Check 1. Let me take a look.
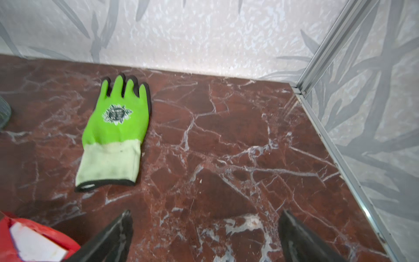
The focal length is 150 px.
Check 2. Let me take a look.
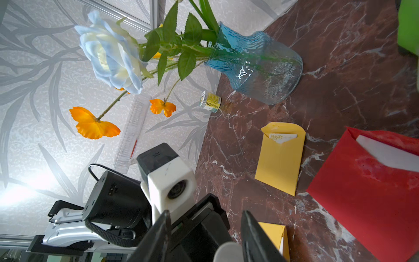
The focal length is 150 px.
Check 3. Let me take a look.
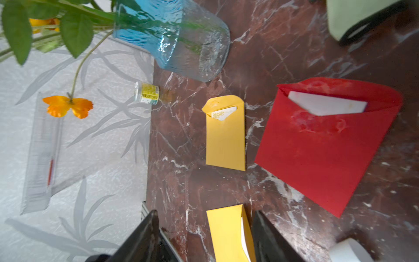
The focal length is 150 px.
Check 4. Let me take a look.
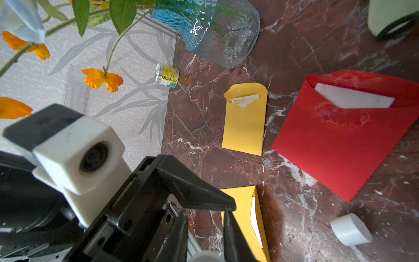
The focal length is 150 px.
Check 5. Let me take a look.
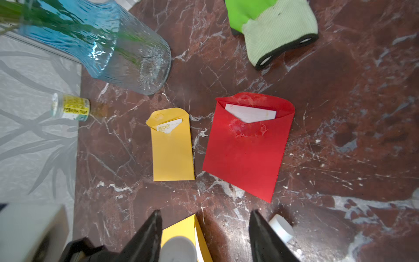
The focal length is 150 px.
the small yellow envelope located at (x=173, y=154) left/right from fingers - left by 6.2 cm
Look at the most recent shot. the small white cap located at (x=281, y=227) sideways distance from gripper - right by 8.3 cm
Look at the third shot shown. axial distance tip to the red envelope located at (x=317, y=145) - 8.2 cm
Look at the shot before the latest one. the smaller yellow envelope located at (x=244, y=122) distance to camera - 30.4 cm
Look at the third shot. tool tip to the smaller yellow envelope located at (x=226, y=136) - 20.2 cm
